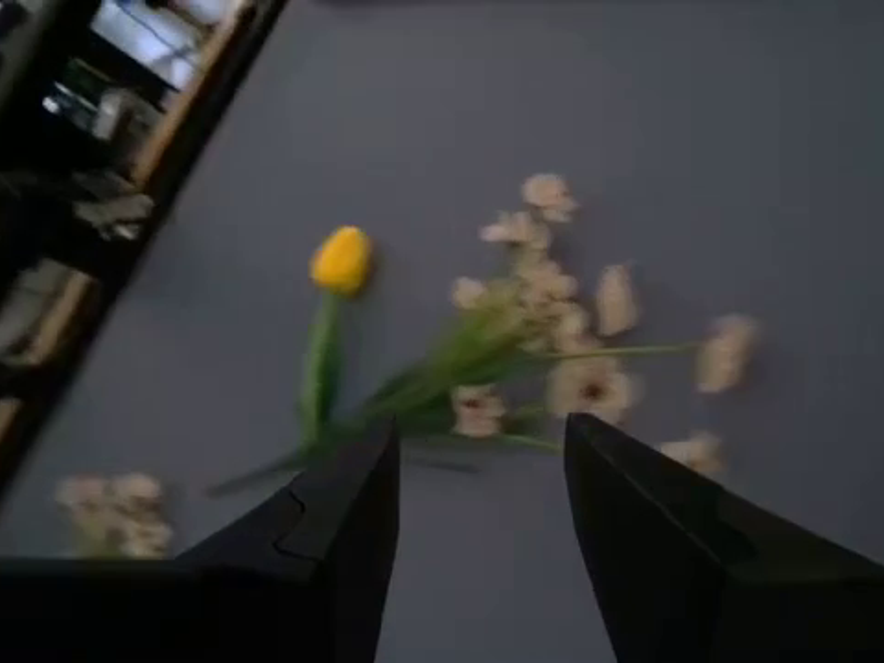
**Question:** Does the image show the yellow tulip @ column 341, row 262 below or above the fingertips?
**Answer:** above

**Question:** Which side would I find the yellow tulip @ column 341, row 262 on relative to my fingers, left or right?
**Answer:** left

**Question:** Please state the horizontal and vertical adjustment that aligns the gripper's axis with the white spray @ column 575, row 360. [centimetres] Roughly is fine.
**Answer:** right 5 centimetres, then down 5 centimetres

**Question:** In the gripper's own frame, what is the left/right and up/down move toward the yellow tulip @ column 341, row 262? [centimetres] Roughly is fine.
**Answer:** left 7 centimetres, then down 4 centimetres

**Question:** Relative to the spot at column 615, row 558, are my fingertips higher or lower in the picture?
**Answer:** higher

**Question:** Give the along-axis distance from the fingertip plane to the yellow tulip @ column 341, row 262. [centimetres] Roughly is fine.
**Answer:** roughly 29 centimetres

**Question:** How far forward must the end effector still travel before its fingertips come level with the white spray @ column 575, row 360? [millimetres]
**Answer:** roughly 157 millimetres

